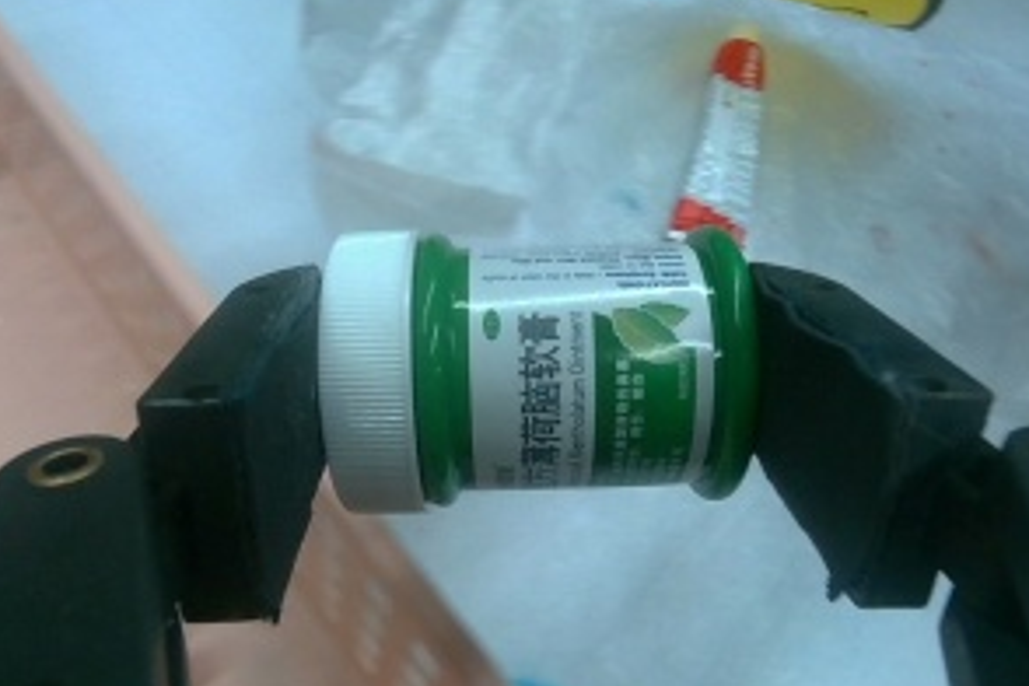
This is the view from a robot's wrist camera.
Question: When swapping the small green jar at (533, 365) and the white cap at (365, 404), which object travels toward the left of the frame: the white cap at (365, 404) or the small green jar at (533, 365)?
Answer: the small green jar

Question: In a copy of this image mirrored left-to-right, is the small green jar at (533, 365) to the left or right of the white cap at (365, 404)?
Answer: left

